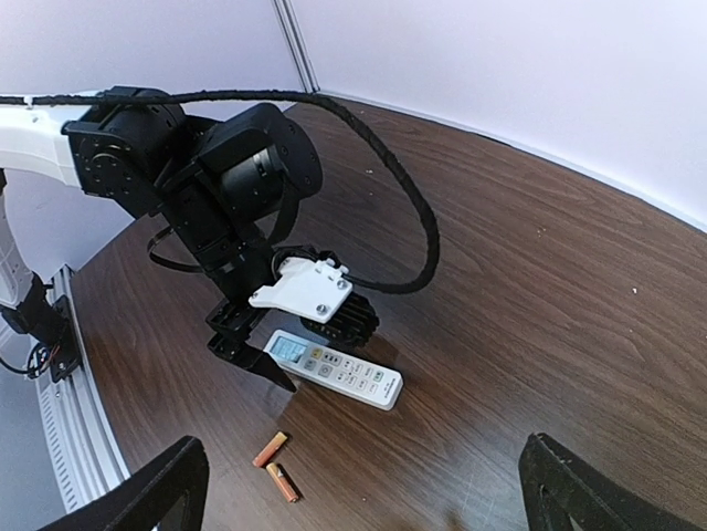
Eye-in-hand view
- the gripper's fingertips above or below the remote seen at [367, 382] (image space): Below.
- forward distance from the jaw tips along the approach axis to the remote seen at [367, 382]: 20 centimeters.
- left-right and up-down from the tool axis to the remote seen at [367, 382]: Right 1 centimeter and down 15 centimeters.
